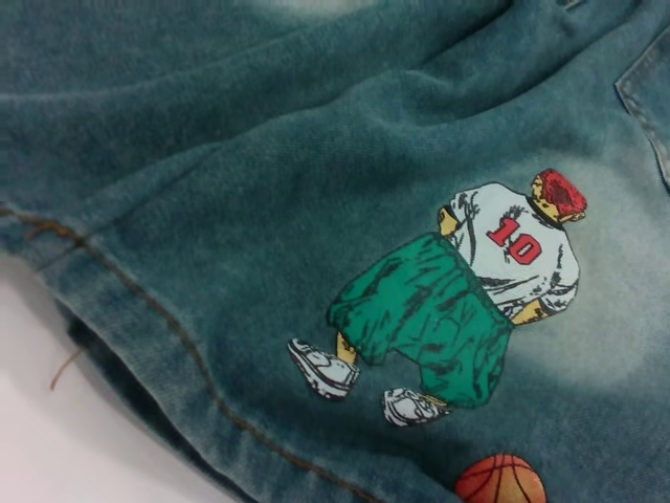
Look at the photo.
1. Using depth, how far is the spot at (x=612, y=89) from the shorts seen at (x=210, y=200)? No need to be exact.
About 8 in apart.
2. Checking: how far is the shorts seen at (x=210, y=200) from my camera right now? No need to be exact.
The camera is 7 in from the shorts seen at (x=210, y=200).
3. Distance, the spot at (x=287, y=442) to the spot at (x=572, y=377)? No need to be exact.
Around 4 in, point to point.
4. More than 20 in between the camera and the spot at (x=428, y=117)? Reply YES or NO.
NO
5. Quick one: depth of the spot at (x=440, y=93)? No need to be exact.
Looks like 10 in.
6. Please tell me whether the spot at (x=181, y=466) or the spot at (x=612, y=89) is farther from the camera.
I'd go with the spot at (x=612, y=89).
